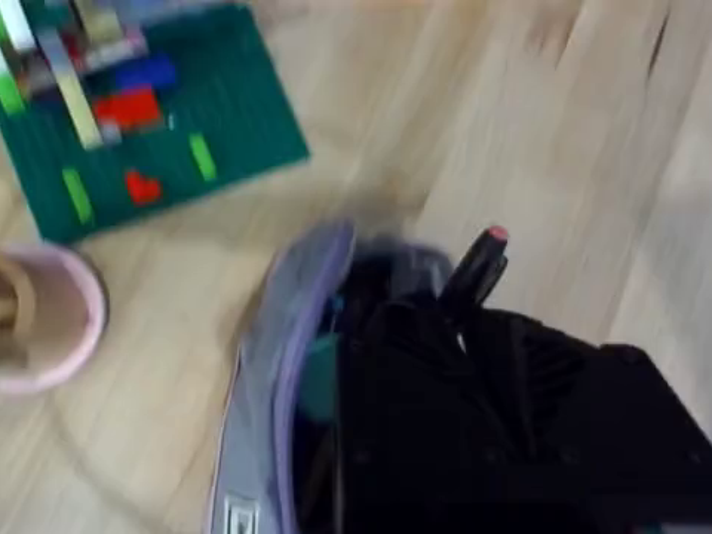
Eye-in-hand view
Question: Length of the straight line joining the spot at (150, 30) and the green brick plate seen at (174, 187)?
[a] 8.8 cm
[b] 5.1 cm
Answer: [a] 8.8 cm

Question: From where this photo was taken, how far away is the green brick plate seen at (174, 187)?
[a] 14.3 cm
[b] 30.7 cm
Answer: [b] 30.7 cm

Question: Which of the spot at (295, 352) and the spot at (141, 244) is at the front, depth-wise?
[a] the spot at (295, 352)
[b] the spot at (141, 244)
Answer: [a] the spot at (295, 352)

Question: What's the z-distance of the spot at (634, 387) from the camera?
[a] 32.0 cm
[b] 15.1 cm
[c] 68.0 cm
Answer: [b] 15.1 cm

